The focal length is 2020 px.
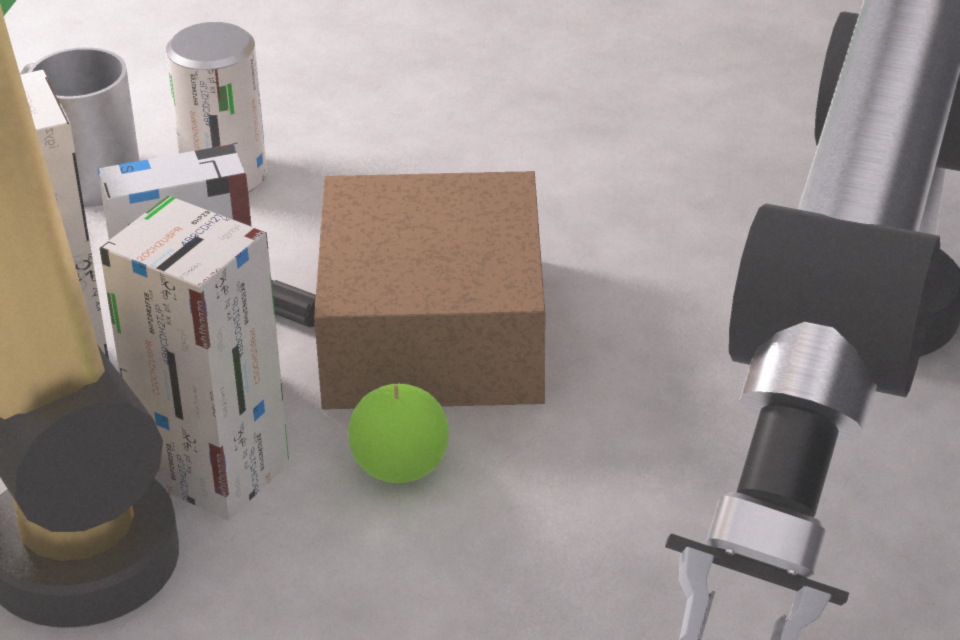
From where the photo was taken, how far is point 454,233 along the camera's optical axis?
1.375m

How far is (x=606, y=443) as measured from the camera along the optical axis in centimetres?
132.3

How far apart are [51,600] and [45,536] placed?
0.123 ft

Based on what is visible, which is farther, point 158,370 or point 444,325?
point 444,325

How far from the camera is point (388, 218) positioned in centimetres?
139.1

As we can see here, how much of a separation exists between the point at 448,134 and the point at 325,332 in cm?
35.2

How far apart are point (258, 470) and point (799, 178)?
1.710ft

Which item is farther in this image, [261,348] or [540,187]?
[540,187]

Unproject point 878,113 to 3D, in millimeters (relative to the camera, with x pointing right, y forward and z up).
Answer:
(230, 1164, 119)

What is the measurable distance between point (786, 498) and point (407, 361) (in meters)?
0.346

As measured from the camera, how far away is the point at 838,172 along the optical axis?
3.733ft

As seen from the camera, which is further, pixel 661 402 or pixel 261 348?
pixel 661 402

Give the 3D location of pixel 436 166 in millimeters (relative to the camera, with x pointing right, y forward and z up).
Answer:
(-34, 1583, 120)

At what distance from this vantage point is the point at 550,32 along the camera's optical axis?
1744 millimetres

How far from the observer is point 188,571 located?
1.236 metres

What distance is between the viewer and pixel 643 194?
1.548 m

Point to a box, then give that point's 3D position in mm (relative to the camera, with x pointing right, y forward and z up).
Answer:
(200,349), at (-164, 1188, -17)

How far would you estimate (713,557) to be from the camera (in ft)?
3.473
